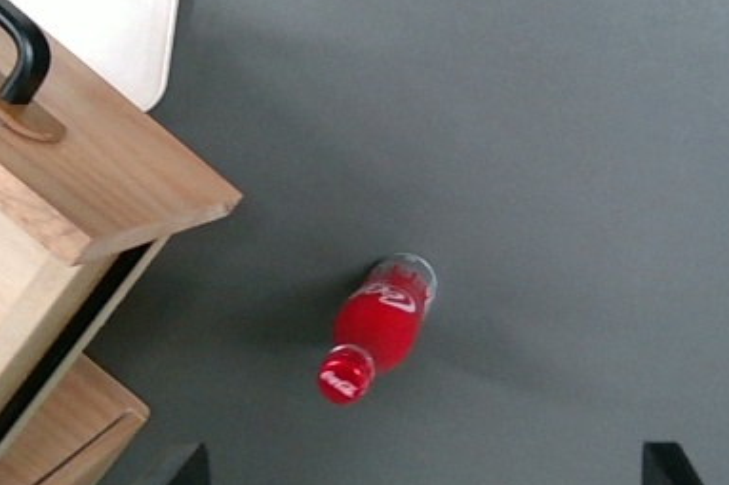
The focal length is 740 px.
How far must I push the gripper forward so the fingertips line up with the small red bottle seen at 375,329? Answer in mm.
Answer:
288 millimeters
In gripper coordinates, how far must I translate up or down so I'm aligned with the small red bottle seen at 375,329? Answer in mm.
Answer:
60 millimeters down
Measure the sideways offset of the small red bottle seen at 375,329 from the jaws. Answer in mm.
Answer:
46 millimeters left
